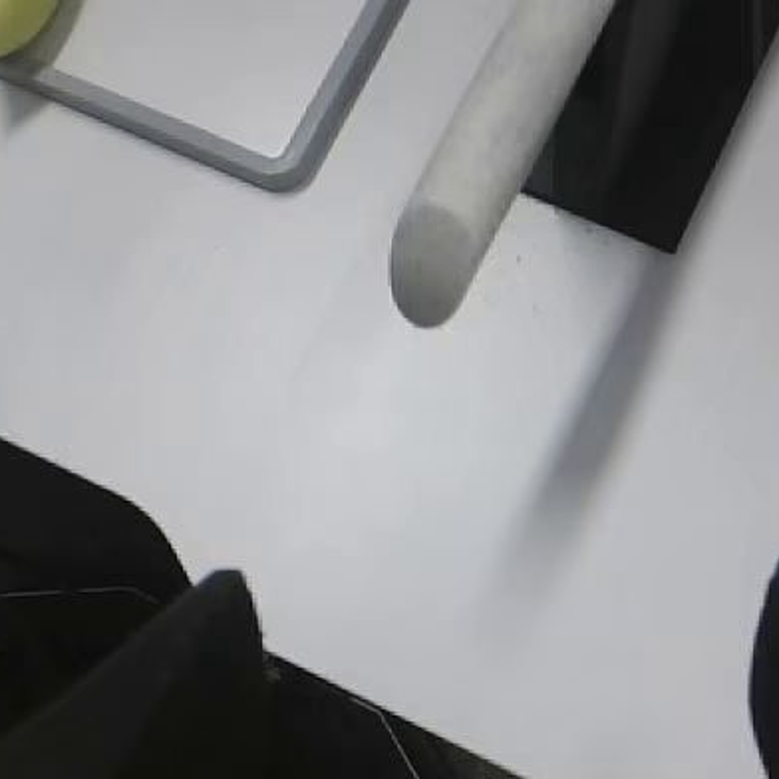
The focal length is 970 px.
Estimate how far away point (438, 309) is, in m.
0.207
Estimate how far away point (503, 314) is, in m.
0.349
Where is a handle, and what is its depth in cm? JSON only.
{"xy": [501, 124], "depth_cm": 20.4}
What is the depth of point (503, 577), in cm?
33.0
